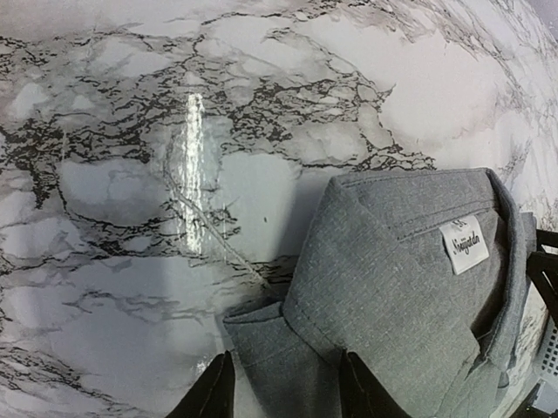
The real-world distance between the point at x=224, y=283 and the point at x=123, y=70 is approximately 88 millimetres.
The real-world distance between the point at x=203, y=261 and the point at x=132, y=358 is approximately 48 millimetres.
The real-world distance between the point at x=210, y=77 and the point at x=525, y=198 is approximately 298 millimetres.
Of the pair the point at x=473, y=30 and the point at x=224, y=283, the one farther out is the point at x=473, y=30.
